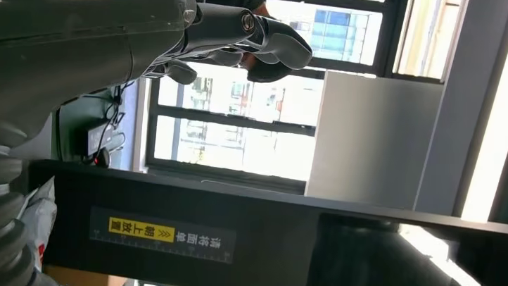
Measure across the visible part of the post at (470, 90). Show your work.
Actual size ~ 22.8 cm
Edge pixels: (445, 84), (487, 95)
Size in the image = sqrt((487 - 445)**2 + (95 - 84)**2) = 43 px
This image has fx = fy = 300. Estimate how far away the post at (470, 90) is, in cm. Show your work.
Depth = focal length * actual size / size in the image = 300 * 22.8 / 43 = 159.1 cm
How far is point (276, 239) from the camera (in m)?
0.394
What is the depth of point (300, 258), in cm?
39.3
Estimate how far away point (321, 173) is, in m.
1.944
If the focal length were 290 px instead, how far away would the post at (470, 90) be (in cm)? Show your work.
Depth = focal length * actual size / size in the image = 290 * 22.8 / 43 = 153.8 cm
